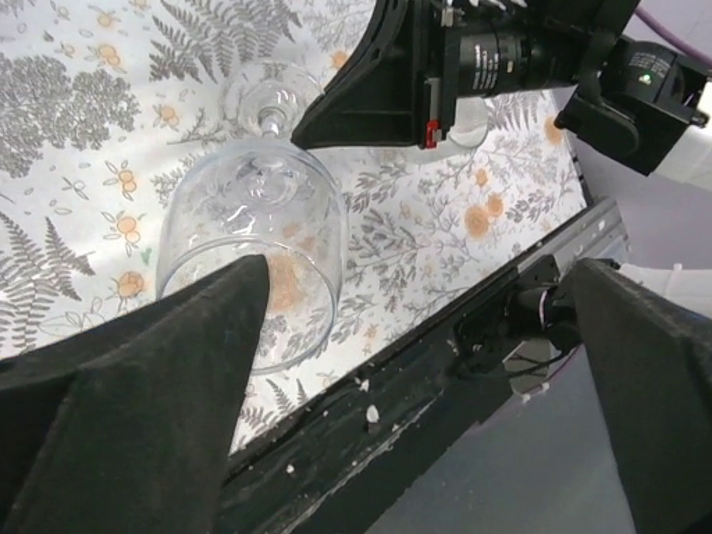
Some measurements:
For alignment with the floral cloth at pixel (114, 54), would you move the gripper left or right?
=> Left
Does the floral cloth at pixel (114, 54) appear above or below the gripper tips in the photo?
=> Above
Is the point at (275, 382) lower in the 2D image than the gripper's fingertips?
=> Yes
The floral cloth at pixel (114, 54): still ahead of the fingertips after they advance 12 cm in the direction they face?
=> Yes
